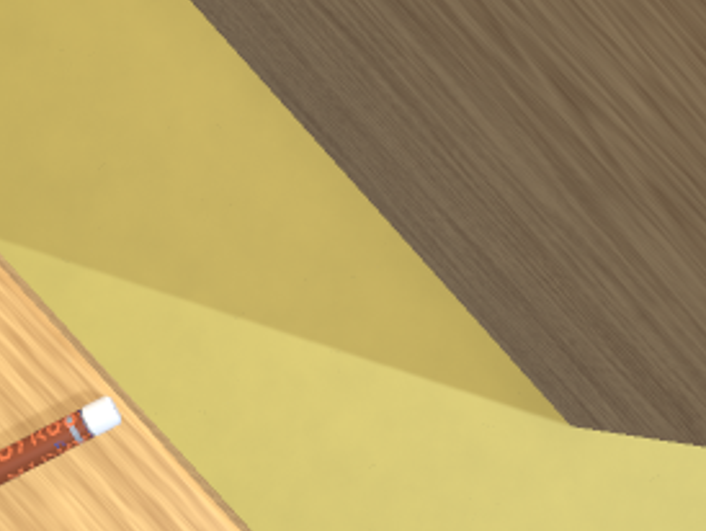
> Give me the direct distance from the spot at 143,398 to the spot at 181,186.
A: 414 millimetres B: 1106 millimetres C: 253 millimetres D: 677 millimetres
C
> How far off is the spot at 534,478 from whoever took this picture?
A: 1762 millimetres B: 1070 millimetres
B
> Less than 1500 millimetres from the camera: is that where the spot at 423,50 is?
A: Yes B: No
A
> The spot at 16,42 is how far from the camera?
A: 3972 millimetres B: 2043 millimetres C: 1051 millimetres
C
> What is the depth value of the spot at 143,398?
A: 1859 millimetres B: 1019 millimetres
B
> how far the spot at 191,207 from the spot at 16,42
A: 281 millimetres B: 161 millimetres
A
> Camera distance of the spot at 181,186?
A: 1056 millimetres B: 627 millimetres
A
